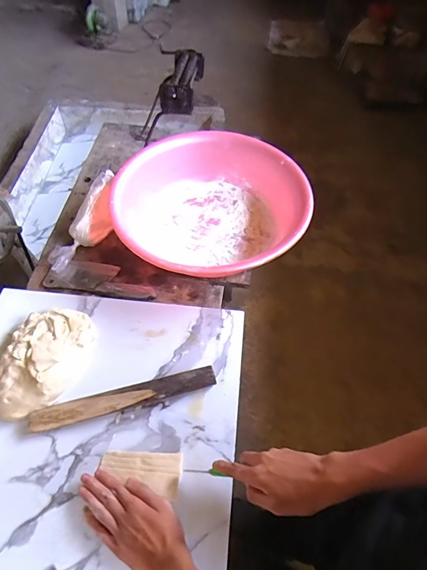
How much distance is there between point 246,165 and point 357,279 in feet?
3.986

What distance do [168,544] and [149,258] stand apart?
0.441 metres

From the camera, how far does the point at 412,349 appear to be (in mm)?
1707

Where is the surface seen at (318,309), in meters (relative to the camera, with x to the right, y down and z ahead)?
(0.519, 0.119, 1.793)

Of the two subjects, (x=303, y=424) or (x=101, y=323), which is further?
(x=303, y=424)

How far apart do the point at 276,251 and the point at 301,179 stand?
8.67 inches

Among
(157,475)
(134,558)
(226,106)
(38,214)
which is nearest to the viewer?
(134,558)

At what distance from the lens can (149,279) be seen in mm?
787

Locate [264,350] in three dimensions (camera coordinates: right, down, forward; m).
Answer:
(0.226, 0.294, 1.626)

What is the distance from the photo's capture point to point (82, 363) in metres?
0.638

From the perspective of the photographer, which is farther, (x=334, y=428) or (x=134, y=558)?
(x=334, y=428)

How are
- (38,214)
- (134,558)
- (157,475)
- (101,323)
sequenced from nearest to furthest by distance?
(134,558) → (157,475) → (101,323) → (38,214)

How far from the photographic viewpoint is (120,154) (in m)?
1.023

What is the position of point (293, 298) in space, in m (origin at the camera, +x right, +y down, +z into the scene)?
(0.396, 0.068, 1.794)

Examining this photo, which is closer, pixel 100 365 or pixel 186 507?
pixel 186 507

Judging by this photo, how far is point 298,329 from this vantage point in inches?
67.80

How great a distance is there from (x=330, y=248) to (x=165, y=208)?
1312 mm

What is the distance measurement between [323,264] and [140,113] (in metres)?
1.486

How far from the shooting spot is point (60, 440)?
59.2cm

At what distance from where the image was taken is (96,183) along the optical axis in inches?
32.26

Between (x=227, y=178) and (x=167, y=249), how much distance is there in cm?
27.1

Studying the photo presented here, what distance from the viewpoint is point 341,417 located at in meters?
1.456

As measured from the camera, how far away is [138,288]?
0.741m
